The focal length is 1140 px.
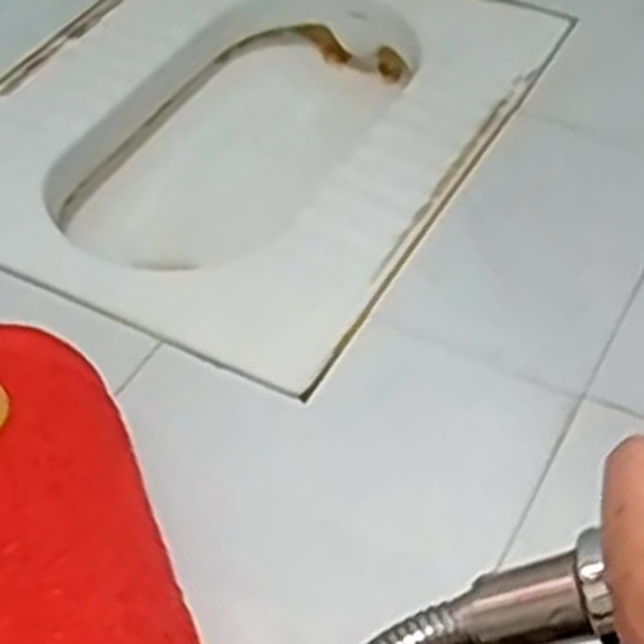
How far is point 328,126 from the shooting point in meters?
1.083

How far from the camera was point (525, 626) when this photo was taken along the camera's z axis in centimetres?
27.4

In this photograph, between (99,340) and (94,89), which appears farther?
(94,89)

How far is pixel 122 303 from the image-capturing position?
0.908 metres

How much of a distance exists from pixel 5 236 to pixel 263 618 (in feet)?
1.355

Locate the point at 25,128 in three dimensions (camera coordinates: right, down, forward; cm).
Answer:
(-27.1, -17.7, 105.5)

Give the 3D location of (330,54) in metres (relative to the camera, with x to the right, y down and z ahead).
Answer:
(0.009, -0.295, 1.268)

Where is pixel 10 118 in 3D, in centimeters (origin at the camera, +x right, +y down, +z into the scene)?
(-28.7, -18.7, 106.4)

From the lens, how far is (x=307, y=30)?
1270 millimetres

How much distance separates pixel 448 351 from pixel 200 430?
0.198 metres

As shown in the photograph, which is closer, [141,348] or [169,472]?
[169,472]

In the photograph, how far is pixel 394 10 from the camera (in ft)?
3.803

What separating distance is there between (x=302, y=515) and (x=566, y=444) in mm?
194

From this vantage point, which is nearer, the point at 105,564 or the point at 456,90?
the point at 105,564

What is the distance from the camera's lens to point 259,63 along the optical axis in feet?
4.000

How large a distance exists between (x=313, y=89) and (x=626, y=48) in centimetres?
35.3

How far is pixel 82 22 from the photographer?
1.148 metres

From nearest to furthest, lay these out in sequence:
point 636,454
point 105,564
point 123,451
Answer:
point 636,454 → point 105,564 → point 123,451

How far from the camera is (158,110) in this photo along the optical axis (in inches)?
44.42

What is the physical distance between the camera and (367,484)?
30.46 inches

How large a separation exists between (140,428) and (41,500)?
0.144 metres

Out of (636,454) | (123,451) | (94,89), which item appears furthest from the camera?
(94,89)

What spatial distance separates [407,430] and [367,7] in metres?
0.548
